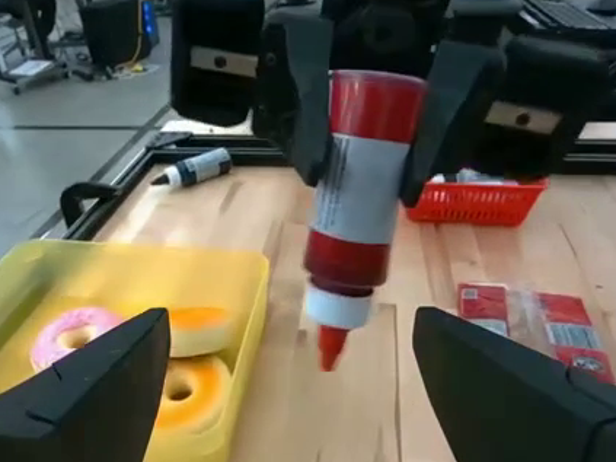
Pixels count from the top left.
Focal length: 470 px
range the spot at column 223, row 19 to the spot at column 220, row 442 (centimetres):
24.7
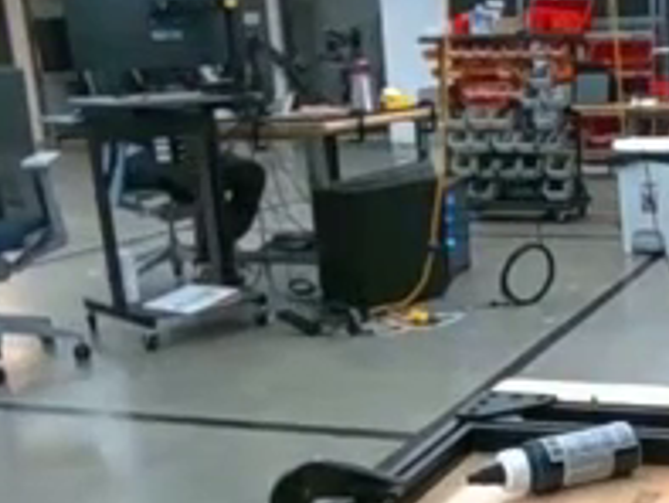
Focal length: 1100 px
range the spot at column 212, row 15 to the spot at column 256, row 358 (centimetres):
142.4
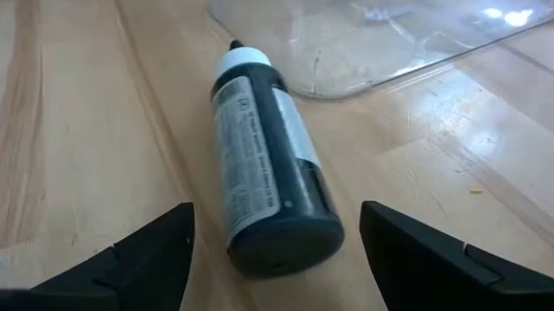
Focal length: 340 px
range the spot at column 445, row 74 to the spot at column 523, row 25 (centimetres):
9.3
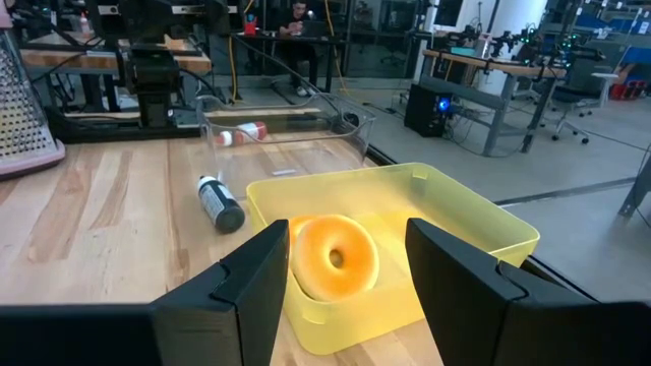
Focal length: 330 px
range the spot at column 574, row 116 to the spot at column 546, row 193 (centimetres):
266.6
